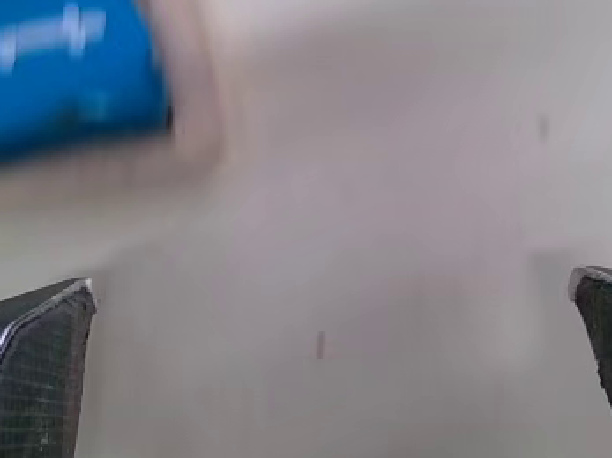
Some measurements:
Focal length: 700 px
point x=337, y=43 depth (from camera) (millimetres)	128
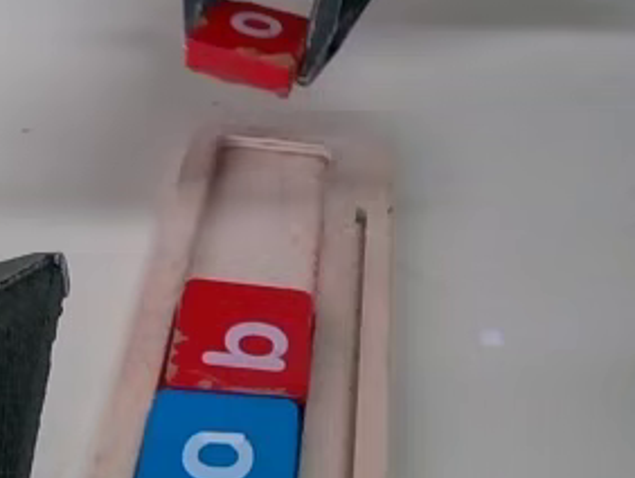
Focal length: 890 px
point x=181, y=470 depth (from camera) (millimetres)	173
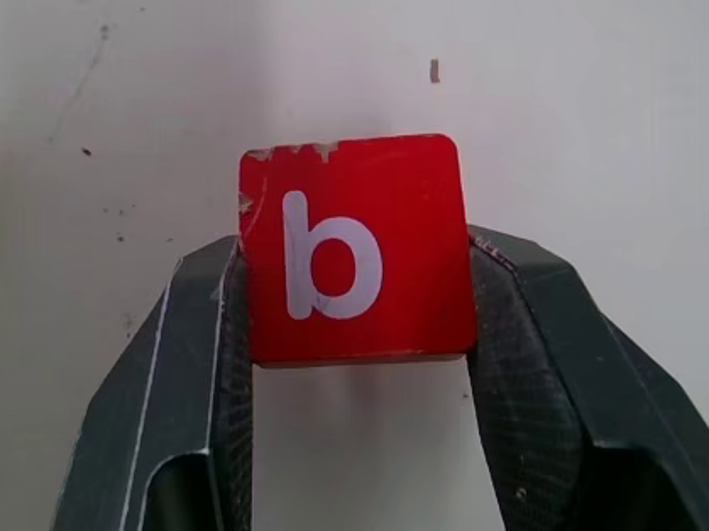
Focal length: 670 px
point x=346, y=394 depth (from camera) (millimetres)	100
